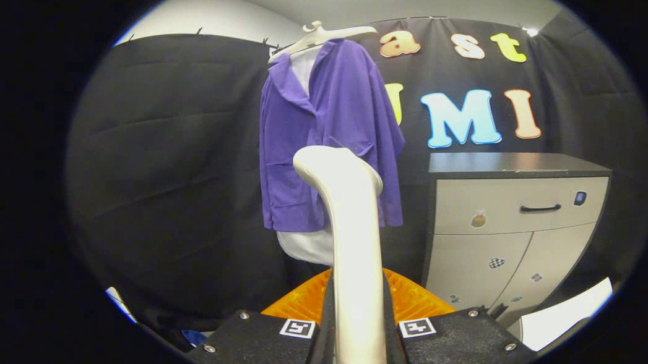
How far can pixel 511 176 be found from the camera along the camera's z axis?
0.261 meters

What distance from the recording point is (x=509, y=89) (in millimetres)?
541

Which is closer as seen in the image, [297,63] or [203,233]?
[297,63]

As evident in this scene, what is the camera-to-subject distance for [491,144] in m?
0.652

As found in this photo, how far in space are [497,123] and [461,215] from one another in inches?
26.65

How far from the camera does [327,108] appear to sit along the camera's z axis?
44.5cm

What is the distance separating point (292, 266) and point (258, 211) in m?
0.497

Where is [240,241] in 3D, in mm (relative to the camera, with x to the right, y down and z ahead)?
(-474, 372, 1016)

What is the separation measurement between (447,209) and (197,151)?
100.9 centimetres

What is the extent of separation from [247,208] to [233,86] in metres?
0.803

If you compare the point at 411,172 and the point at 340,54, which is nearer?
the point at 340,54

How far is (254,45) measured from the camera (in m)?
1.135

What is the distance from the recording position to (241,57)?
103.4 centimetres

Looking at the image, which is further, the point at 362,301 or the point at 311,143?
the point at 311,143

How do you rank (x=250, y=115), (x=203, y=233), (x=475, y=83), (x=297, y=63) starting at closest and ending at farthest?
(x=297, y=63) < (x=475, y=83) < (x=203, y=233) < (x=250, y=115)

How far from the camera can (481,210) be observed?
12.22 inches

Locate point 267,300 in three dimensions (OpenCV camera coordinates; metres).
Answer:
(-0.410, 0.870, 1.070)

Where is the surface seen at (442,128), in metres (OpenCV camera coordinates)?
(0.521, -0.283, 0.765)

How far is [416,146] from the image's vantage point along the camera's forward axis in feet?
2.763

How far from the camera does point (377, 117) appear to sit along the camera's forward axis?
0.435 m

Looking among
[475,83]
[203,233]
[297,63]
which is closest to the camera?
[297,63]

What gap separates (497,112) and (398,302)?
0.994m

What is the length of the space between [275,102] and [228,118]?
0.620 m
